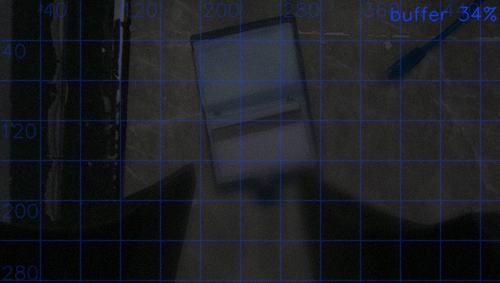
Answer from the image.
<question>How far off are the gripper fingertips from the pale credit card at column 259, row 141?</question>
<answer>3.6 inches</answer>
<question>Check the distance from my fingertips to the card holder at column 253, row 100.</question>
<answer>4.1 inches</answer>
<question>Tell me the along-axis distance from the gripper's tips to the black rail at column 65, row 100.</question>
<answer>4.7 inches</answer>
